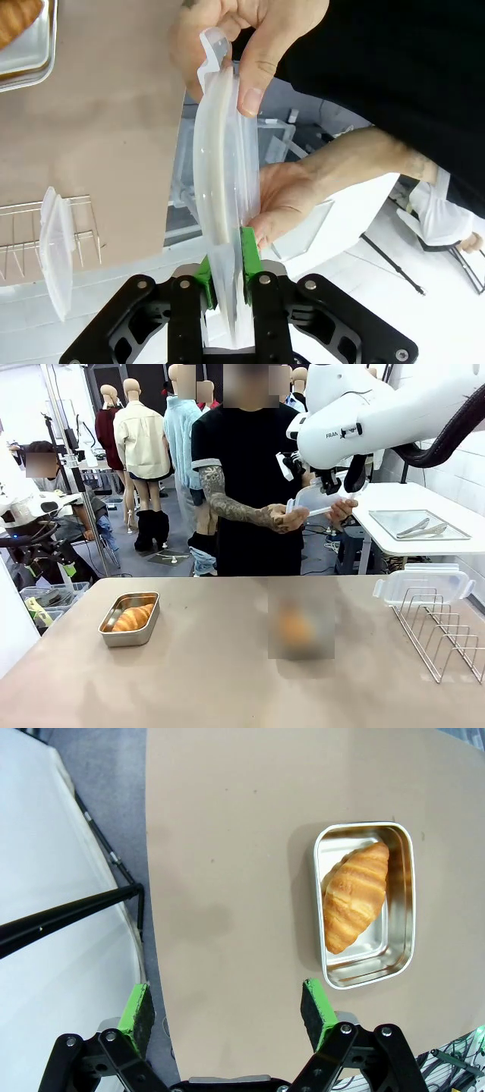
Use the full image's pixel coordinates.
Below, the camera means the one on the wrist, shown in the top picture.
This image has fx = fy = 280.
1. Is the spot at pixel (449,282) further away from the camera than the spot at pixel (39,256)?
yes
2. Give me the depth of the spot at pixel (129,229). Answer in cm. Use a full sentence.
The z-distance from the camera to the spot at pixel (129,229) is 51.8 centimetres.
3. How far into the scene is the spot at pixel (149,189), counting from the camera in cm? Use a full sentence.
The depth of the spot at pixel (149,189) is 49.1 centimetres.
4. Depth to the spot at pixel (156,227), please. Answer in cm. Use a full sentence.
In this image, the depth of the spot at pixel (156,227) is roughly 56.2 centimetres.
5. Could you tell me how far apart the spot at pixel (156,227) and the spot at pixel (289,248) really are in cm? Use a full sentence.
The actual distance between the spot at pixel (156,227) and the spot at pixel (289,248) is close to 64.1 centimetres.
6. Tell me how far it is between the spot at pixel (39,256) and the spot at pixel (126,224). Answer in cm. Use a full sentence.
From the spot at pixel (39,256) to the spot at pixel (126,224) it is 20.1 centimetres.
